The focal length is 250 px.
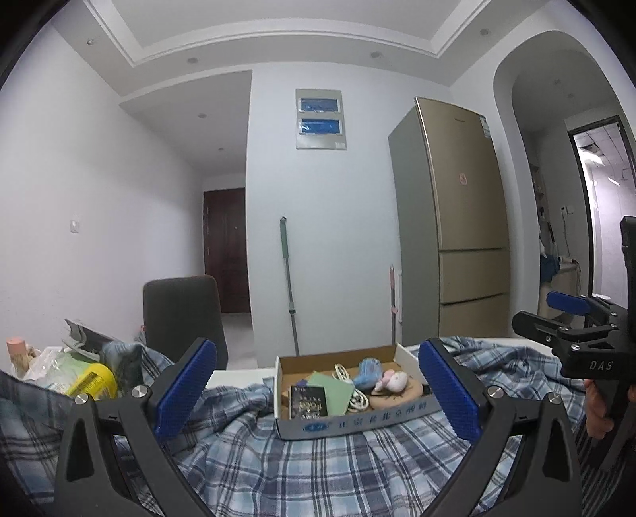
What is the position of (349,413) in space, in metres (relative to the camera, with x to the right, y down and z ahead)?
(0.046, 0.212, 0.312)

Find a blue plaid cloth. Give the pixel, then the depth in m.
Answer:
(302, 461), 0.214 m

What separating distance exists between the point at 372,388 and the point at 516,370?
0.910 ft

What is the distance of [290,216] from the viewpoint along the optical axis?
4.738 feet

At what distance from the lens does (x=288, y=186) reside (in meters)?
1.434

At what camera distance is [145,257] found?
2081mm

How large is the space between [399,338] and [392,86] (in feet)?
6.243

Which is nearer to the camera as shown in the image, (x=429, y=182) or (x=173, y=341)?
(x=173, y=341)

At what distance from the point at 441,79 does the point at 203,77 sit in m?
1.991

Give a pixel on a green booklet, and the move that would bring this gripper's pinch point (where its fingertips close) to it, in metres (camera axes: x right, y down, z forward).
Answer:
(332, 392), offset (0.022, 0.147, 0.196)

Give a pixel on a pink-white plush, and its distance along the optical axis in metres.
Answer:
(392, 381), 0.315 metres

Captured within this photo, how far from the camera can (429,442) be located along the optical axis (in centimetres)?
22.3

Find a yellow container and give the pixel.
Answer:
(94, 382)

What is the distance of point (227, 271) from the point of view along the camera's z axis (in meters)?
3.880

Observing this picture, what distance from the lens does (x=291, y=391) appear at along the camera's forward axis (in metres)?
0.301

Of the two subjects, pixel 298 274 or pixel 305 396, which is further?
pixel 298 274

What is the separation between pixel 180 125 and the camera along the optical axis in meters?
2.032

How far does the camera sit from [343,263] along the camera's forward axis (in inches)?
58.60

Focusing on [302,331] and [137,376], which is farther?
[302,331]

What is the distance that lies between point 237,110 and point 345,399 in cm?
257.7

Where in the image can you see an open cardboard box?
(342, 424)

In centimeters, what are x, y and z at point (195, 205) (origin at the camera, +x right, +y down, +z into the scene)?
(-200.0, -103.4, 356.4)
